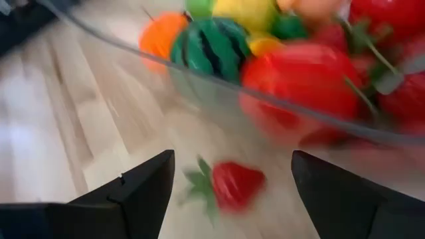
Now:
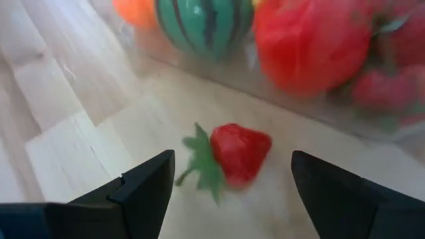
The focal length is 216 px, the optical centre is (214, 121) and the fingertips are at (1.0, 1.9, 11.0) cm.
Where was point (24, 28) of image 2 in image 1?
[84, 74]
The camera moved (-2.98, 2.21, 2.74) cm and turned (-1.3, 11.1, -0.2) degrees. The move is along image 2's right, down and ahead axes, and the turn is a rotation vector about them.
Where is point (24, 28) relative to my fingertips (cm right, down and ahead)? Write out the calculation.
In image 1: (84, 74)
Lens distortion: small
Without the rotation = (84, 74) rotated by (1.3, -11.1, 0.2) degrees = (18, 60)
Shift in y = 60 − 28 = 32 px
Pixels from centre = 60 − 121 = -61 px
Depth = (focal length × move down − pixels from centre × move ahead) / shift = (216 × 2.21 − (-61) × 2.74) / 32 = (477.36 − (-167.14)) / 32 = 644.5 / 32 = 20.1 cm
Right of the camera ≈ -17.9 cm
Down from the camera ≈ -8.8 cm
Offset = (right, down, depth) − fingertips = (-17.9, -8.8, 20.1) − (1.0, 1.9, 11.0) = (-18.9, -10.7, 9.1) cm
If I closed now, would that point be between the fingertips? no
